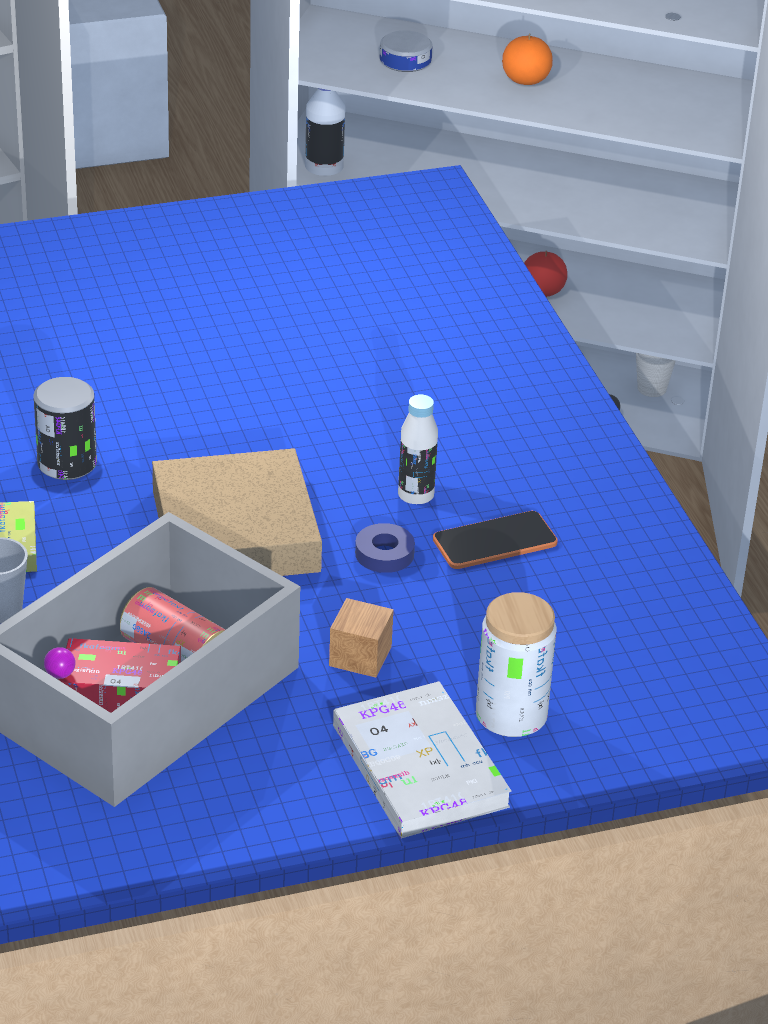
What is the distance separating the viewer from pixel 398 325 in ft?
11.335

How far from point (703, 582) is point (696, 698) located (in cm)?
20.9

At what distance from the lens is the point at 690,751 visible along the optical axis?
281.4cm

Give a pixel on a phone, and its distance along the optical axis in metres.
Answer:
(494, 539), 3.083 metres

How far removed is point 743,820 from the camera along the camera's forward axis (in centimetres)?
259.4

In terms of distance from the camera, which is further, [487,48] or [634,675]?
[487,48]

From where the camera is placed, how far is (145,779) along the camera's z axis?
2739 millimetres

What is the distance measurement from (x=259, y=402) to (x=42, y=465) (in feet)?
1.025

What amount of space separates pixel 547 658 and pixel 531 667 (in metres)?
0.022

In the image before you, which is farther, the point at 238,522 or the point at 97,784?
the point at 238,522

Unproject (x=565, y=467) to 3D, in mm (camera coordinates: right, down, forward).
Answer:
(230, -56, 3216)

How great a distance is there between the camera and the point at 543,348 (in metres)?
3.424

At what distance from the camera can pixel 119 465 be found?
3185mm

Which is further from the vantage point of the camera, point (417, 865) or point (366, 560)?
point (417, 865)

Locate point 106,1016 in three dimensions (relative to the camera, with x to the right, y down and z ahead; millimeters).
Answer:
(-271, 492, 2480)

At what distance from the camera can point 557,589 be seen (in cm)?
302.6

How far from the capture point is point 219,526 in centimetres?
301.8

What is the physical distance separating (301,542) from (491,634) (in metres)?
0.343

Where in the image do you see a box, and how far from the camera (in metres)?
(245, 505), 3.052 metres
